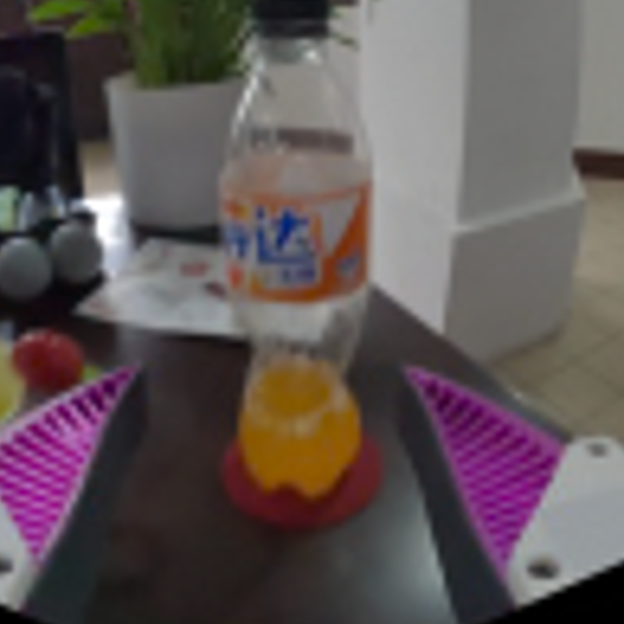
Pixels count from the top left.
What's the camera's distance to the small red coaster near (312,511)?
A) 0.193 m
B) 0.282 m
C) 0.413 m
B)
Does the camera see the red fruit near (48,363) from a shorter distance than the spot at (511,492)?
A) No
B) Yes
A)
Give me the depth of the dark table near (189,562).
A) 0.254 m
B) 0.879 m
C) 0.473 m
A)
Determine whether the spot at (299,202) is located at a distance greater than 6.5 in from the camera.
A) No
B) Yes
B)
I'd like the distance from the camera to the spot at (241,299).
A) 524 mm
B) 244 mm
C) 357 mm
B)
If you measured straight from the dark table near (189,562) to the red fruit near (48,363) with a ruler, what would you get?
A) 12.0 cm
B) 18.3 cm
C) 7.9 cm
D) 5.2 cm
A)
